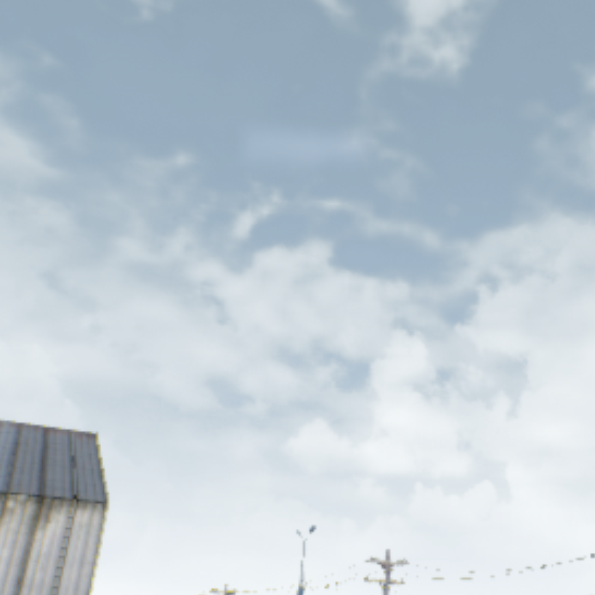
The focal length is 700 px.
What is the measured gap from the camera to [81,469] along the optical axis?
40777 millimetres

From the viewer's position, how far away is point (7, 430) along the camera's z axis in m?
45.3

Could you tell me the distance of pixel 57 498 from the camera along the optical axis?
35866mm

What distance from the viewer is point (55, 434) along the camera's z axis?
46512 mm
